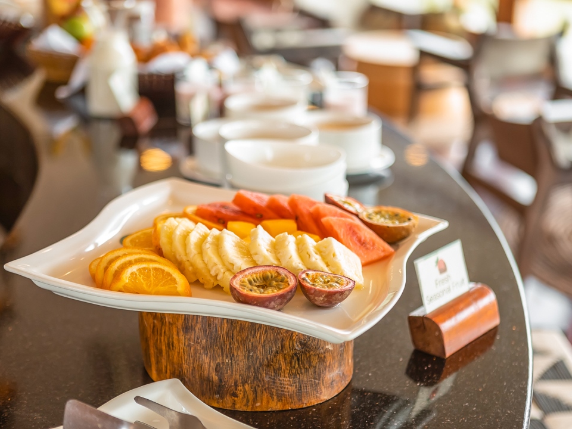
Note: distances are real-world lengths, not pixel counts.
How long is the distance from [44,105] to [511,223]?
2.21 meters

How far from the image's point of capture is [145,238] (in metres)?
0.82

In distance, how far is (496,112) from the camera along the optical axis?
3110mm

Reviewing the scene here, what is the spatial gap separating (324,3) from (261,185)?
21.2ft

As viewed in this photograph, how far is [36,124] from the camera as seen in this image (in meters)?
1.78

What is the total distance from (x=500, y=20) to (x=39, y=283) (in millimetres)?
6326

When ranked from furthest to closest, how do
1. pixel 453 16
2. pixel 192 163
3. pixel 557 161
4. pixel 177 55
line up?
pixel 453 16, pixel 557 161, pixel 177 55, pixel 192 163

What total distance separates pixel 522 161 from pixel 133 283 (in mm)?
2162

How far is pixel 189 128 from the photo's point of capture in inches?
71.9

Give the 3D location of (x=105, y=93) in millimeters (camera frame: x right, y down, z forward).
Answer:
(-523, -349, 1830)

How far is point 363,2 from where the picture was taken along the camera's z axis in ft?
23.1

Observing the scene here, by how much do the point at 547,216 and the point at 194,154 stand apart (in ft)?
7.72

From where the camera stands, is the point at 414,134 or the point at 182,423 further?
the point at 414,134

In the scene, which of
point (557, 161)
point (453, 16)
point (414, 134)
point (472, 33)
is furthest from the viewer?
point (453, 16)

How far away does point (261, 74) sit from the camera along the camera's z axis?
194 cm

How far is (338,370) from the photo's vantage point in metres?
0.75

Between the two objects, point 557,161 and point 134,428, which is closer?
point 134,428

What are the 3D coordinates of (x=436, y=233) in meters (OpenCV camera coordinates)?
(0.28, 0.04, 1.18)

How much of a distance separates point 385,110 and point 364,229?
4.25 metres

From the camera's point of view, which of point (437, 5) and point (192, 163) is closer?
point (192, 163)

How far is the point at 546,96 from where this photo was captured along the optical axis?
3.65m

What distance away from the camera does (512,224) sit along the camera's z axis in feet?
10.1

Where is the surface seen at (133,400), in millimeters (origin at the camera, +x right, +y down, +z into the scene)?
(-160, 195, 665)
